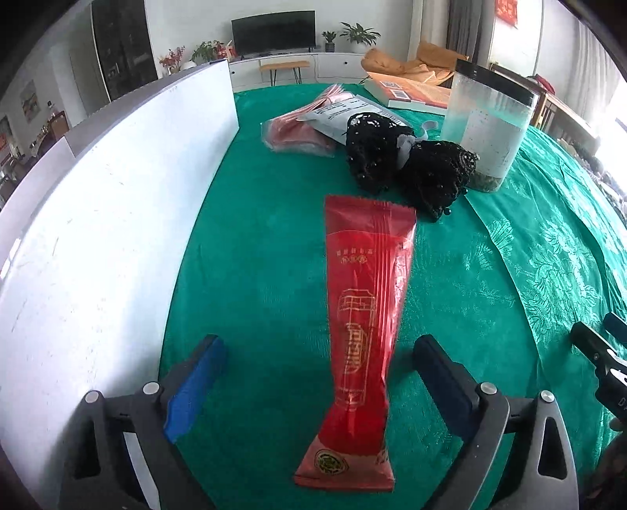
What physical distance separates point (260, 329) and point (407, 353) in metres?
0.080

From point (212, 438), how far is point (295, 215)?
15.3 centimetres

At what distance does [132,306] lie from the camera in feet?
0.311

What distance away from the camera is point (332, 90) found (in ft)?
0.928

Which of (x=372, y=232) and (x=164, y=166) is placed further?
(x=164, y=166)

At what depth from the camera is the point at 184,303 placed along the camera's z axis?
13.3cm

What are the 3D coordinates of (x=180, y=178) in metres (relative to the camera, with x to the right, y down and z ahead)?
(-0.097, -0.065, 0.143)

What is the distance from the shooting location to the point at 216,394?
0.342 feet

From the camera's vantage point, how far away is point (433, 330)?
12.3 centimetres

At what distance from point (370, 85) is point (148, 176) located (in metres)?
0.446

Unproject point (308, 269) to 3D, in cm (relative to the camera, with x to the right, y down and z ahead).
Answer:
(-0.5, 0.0, 14.6)

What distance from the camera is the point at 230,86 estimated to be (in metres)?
0.212

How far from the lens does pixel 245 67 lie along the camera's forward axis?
1.813 meters

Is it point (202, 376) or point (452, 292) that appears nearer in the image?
point (202, 376)

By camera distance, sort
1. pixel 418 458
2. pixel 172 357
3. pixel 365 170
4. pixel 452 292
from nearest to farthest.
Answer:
pixel 418 458 < pixel 172 357 < pixel 452 292 < pixel 365 170

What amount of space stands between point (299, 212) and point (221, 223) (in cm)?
6.0

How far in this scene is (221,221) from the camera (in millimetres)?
171

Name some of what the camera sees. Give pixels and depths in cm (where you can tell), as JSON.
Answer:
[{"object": "long red foil packet", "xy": [364, 314], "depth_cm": 8.6}, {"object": "green tablecloth", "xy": [254, 255], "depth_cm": 15.2}, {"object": "white board", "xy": [98, 220]}, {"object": "grey pouch", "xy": [333, 117], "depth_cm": 19.4}, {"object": "pink packet", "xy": [298, 133], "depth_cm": 22.1}]
